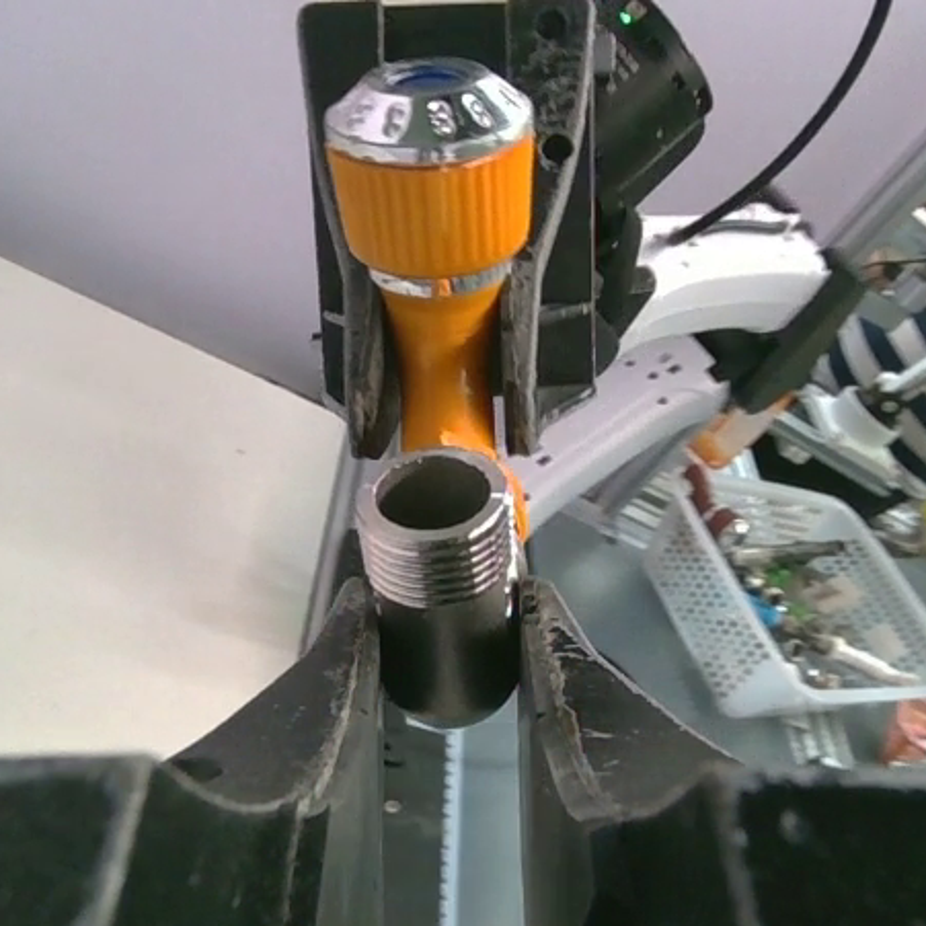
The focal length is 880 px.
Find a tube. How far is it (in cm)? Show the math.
Position in the image: (436, 508)
Edges: (377, 595), (514, 581)
Size in the image = √((514 - 377)² + (595 - 581)²) = 138 px
Physical size ≈ 1.9 cm
Distance = focal length · physical size / size in the image = 880 · 1.9 / 138 = 12.1 cm
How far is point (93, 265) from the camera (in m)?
0.800
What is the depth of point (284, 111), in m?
0.713
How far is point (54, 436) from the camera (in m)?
0.644
